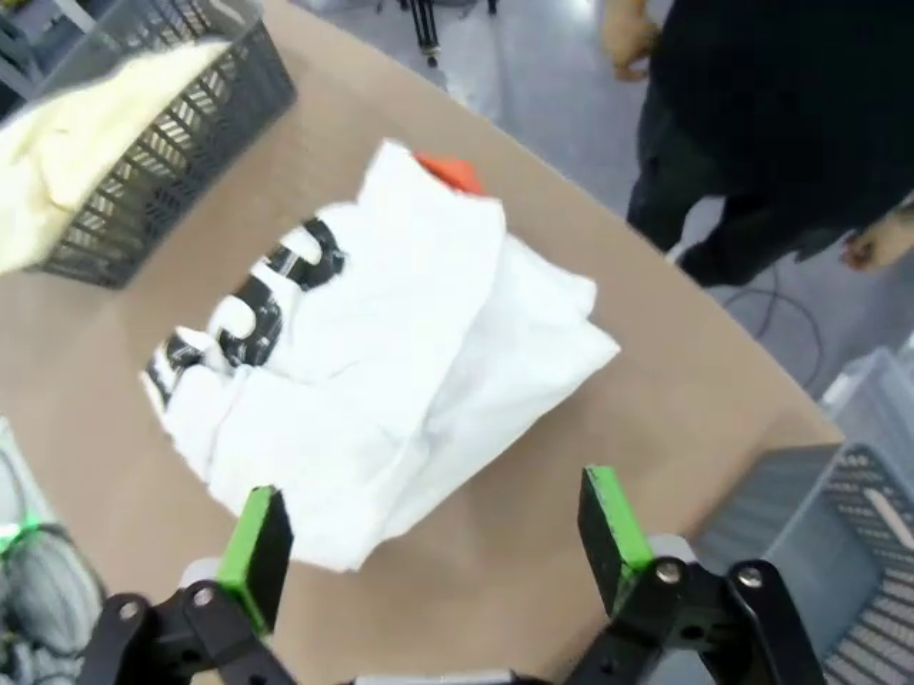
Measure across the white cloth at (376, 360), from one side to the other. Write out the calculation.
Physical size ≈ 20.5 cm
Edges: (277, 250), (477, 471)
Size in pixels = √((477 - 277)² + (471 - 250)²) = 298 px
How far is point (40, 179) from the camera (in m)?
0.359
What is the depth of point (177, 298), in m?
0.441
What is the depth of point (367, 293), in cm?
31.9
